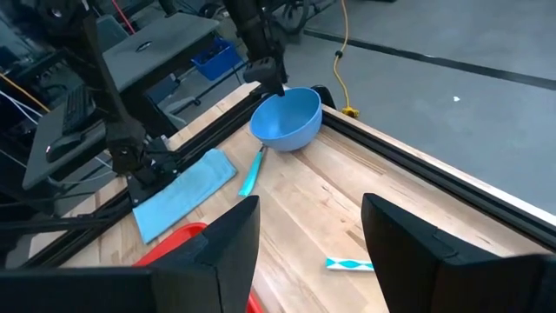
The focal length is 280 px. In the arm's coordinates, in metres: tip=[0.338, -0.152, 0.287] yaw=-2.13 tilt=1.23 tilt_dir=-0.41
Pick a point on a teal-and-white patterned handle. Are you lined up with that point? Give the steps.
Teal-and-white patterned handle: at (336, 264)
Spot straight below the gripper: below the picture
Offset right in the picture ≈ -0.055 m
Offset up in the picture ≈ 0.119 m
Picture right, in the arm's axes = (cos(yaw), sin(yaw)) = (cos(-2.13), sin(-2.13)) = (-0.531, -0.848)
Picture up, in the arm's axes = (-sin(yaw), cos(yaw)) = (0.848, -0.531)
Move = offset right · picture right + offset up · picture up = -0.055 · (-0.531, -0.848) + 0.119 · (0.848, -0.531) = (0.130, -0.017) m
Goal = tip + move = (0.338, -0.152) + (0.130, -0.017) = (0.468, -0.169) m
Distance to move = √(0.130² + (-0.017)²) = 0.131 m
Lined up (within 0.02 m)? 0.131 ≥ 0.02, so no
